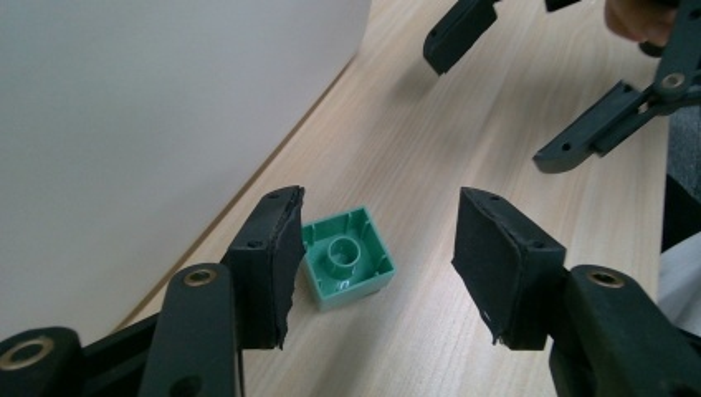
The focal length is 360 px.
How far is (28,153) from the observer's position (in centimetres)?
7.2

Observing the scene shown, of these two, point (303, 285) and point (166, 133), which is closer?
point (166, 133)

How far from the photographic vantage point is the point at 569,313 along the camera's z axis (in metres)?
0.067

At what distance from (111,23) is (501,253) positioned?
9.6cm

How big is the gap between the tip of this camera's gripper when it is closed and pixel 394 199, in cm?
7.2

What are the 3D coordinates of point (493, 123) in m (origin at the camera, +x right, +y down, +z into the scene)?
(0.087, -0.046, 0.219)

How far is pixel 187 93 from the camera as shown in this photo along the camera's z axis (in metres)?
0.104

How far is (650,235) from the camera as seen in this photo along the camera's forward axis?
0.189 meters

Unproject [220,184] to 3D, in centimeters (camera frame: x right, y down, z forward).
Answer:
(-5.3, -0.6, 14.6)

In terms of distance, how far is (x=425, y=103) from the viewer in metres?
0.221

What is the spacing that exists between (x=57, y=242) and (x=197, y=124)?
0.163 feet

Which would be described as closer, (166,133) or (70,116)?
(70,116)

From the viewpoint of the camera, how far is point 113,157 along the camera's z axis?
91 mm

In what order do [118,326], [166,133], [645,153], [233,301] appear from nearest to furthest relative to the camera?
[233,301] → [166,133] → [118,326] → [645,153]

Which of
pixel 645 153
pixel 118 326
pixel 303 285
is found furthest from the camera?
pixel 645 153

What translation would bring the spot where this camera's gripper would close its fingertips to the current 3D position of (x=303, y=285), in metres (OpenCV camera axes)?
(-0.030, 0.030, 0.042)

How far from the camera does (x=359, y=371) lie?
0.141m

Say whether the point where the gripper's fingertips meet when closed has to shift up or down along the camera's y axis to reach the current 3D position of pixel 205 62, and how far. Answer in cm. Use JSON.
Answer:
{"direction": "up", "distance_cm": 4.7}

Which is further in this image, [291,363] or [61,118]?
[291,363]

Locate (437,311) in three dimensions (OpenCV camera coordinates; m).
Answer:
(0.038, 0.049, 0.157)

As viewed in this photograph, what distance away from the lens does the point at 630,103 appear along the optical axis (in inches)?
5.00

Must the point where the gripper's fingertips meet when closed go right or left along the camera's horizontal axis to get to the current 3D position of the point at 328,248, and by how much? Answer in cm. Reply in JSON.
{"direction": "left", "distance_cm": 1.8}

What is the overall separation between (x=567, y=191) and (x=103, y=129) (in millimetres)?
213

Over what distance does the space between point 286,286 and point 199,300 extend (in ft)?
0.086

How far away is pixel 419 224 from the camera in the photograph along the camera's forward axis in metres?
0.178

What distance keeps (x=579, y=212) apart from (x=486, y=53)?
12.9 cm

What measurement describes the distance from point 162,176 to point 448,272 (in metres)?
0.125
